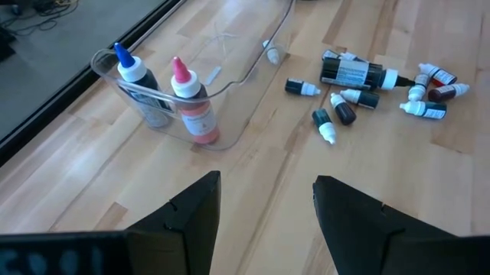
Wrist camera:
Query: From the camera's view, if the gripper moved a little rightward, would the space between it and the blue-capped bottle located at (136, 75) get larger or smaller?
Result: Larger.
Query: On which side of the red-tipped bottle located at (197, 114), left or right as the camera sees it, should a brace go so it doesn't tip when the gripper pulls it sideways?
Result: Right.
